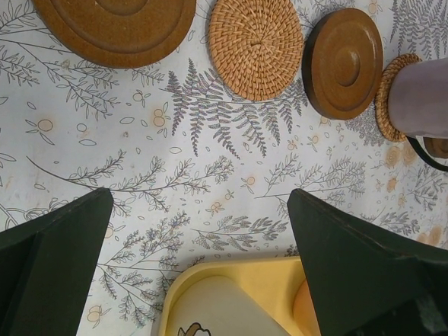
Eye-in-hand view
- How far forward must the end effector still travel before its fingertips draw level with the woven coaster at (391, 133)?
A) 0.171 m B) 0.085 m
- A
- Straight-line distance, gripper fingertips to the dark brown coaster at (342, 61)?
A) 0.115 m B) 0.237 m C) 0.056 m
- B
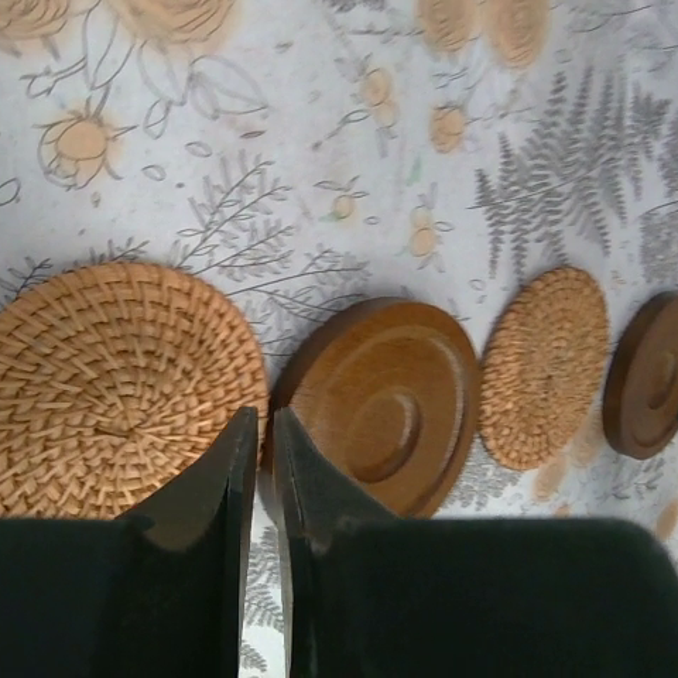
- How far forward must the end effector still travel before its fingertips draw level with the woven coaster at (105, 380) (meters)?
- 0.011 m.
- Straight-line distance, gripper fingertips to the dark brown coaster at (660, 356)?
A) 0.161 m B) 0.308 m
- B
